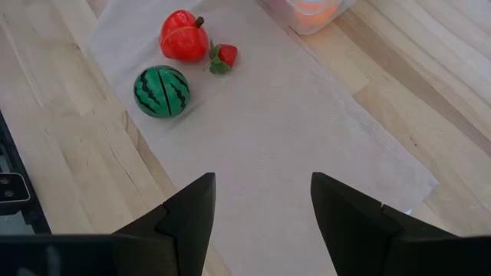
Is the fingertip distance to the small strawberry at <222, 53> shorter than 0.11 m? no
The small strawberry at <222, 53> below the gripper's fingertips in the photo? no
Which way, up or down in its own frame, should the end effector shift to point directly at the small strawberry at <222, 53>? up
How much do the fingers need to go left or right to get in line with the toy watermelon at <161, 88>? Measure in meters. 0.099 m to the left
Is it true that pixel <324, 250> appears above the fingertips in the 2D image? no
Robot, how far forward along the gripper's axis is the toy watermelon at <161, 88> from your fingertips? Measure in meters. 0.174 m
